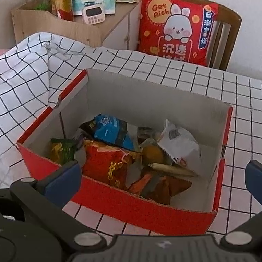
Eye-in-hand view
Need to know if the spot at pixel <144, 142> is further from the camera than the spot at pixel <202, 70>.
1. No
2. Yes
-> 1.
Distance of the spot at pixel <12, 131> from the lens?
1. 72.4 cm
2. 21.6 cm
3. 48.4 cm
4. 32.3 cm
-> 3.
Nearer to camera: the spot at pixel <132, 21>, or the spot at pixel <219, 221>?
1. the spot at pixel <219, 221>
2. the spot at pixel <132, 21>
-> 1.
